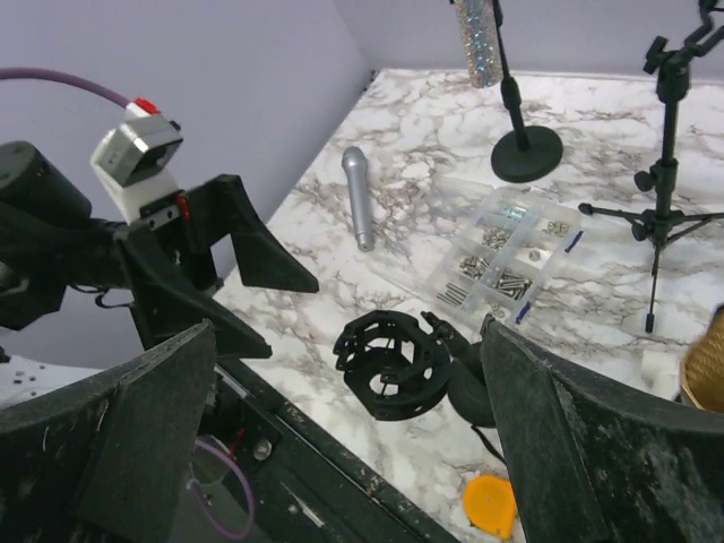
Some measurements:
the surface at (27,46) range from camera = 0.614 m
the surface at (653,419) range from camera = 0.067 m
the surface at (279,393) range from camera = 0.707 m
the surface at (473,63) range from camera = 0.523 m
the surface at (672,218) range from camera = 0.491 m
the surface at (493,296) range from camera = 0.608 m
